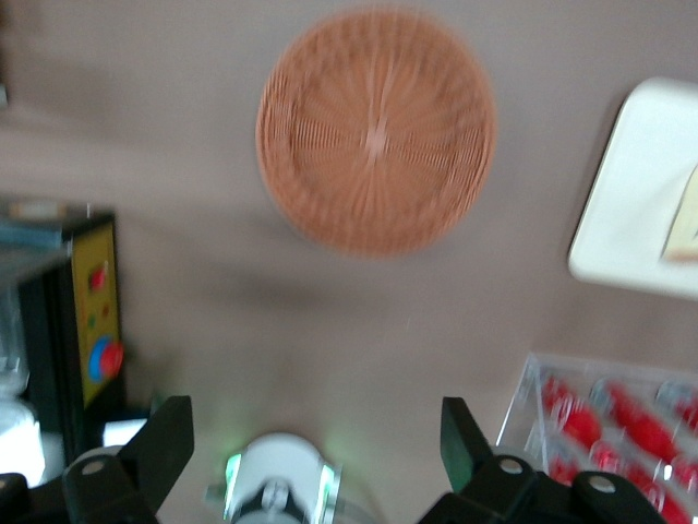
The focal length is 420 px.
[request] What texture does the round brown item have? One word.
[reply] Woven
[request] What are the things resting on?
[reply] A plain greyish surface
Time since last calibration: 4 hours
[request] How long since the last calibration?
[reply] 4 hours
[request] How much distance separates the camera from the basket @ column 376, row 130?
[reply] Close to 21.8 inches.
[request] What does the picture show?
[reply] A robot gripper's view of a greyish surface with a round woven basket, a white plate or tray, a clear container of red items and a yellow-and-black box with buttons.
